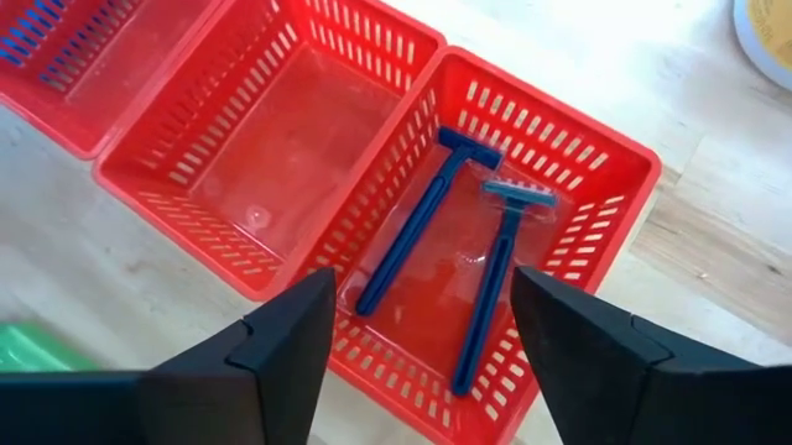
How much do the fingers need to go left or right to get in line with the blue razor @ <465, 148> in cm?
Something like 3.0 cm right.
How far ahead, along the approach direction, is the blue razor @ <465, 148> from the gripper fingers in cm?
13.6 cm forward.
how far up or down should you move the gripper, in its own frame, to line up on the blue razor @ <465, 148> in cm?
1.4 cm up in the wrist view.
